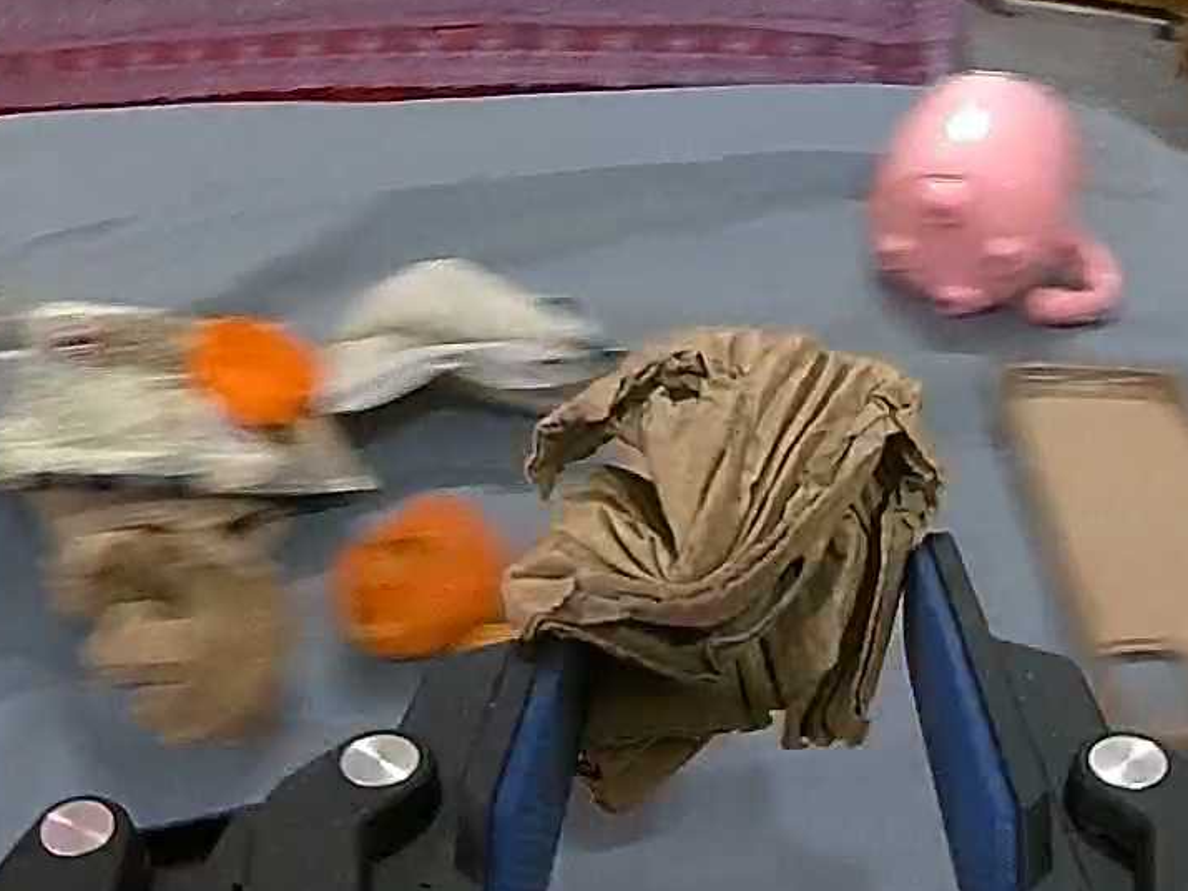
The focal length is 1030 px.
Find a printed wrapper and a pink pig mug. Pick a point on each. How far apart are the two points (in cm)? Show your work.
Printed wrapper: pixel (120, 409), depth ≈ 23.7 cm
Pink pig mug: pixel (976, 218), depth ≈ 35.5 cm
Gap across the image ≈ 25.5 cm
Depth gap = 35.5 − 23.7 = 11.8 cm
Distance = √(gap across the image² + depth gap²) = √(25.5² + 11.8²) = 28.1 cm
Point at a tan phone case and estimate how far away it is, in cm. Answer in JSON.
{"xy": [1158, 551], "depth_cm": 28.2}
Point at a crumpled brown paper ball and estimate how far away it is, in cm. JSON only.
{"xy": [735, 542], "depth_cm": 9.9}
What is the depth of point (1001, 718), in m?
0.082
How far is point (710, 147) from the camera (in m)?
0.442
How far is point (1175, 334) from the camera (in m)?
0.382
